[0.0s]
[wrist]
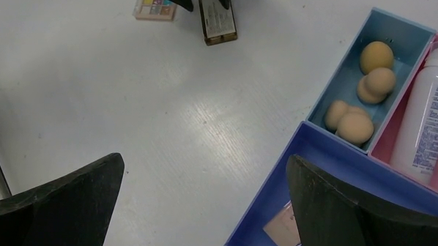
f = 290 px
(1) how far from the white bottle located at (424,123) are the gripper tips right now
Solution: around 28.3 cm
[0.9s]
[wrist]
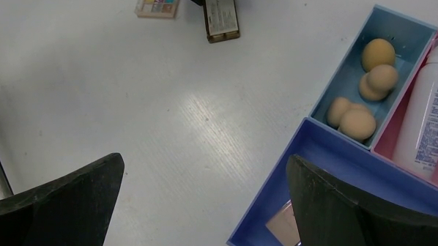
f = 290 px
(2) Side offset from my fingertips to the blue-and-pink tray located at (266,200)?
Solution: 7.4 cm to the right
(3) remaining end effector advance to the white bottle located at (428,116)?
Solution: around 12.7 cm
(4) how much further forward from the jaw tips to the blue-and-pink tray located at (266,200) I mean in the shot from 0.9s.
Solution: around 8.6 cm
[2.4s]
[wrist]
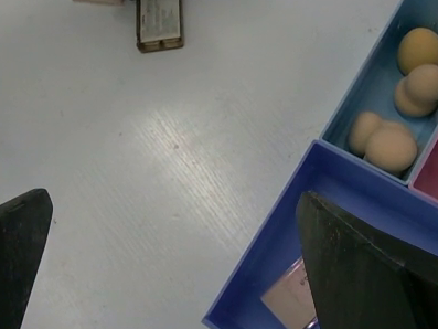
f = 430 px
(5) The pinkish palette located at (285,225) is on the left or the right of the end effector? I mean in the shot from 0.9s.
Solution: right
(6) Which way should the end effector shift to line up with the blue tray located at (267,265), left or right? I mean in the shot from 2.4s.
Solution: right
